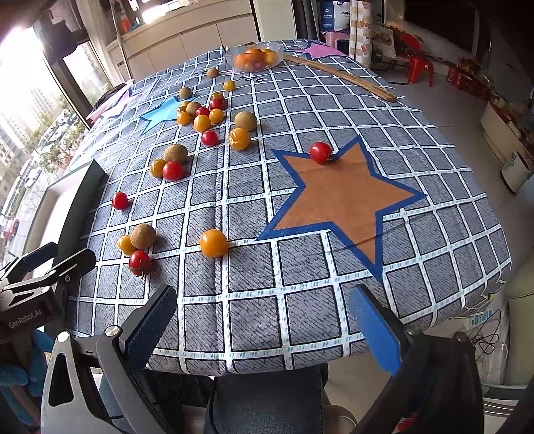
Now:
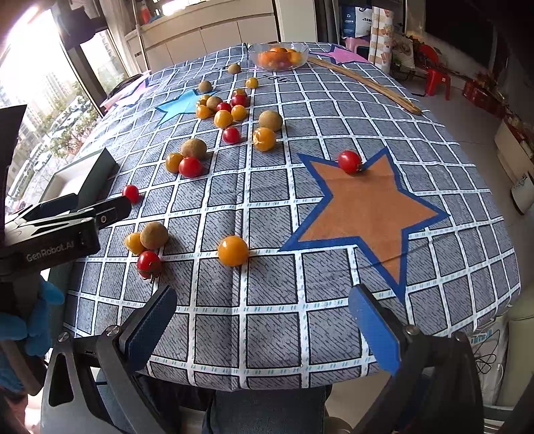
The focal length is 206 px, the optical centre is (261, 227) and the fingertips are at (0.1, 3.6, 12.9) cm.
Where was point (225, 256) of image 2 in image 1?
[206, 249]
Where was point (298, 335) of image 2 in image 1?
[277, 317]
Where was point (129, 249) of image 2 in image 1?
[121, 251]
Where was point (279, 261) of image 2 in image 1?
[256, 249]
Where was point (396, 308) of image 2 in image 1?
[374, 288]
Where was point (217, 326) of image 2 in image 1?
[203, 314]
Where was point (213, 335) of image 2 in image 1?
[200, 322]
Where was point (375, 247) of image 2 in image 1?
[348, 230]
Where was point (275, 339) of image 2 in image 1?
[256, 322]
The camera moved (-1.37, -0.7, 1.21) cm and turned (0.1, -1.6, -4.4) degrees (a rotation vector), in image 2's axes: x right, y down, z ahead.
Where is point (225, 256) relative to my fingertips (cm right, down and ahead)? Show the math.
Same point in image 1: (206, 249)
Lens distortion: too large to triangulate
Estimated depth ~ 14.0 cm
Right of the camera = (x - centre x) * depth / focal length = (225 - 261) * 14.0 / 206 = -2.4 cm
Down from the camera = (y - centre y) * depth / focal length = (256 - 227) * 14.0 / 206 = 2.0 cm
From the fingertips = (right, down, depth) - fingertips = (-2.4, 2.0, 14.0) - (0.1, 3.6, 12.9) = (-2.5, -1.6, 1.1) cm
Between the fingers? maybe
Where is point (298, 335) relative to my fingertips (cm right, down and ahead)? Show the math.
Same point in image 1: (277, 317)
Lens distortion: too large to triangulate
Estimated depth ~ 11.6 cm
Right of the camera ~ 2.3 cm
Down from the camera ~ 6.8 cm
From the fingertips = (right, down, depth) - fingertips = (2.3, 6.8, 11.6) - (0.1, 3.6, 12.9) = (2.2, 3.2, -1.3) cm
Between the fingers? no
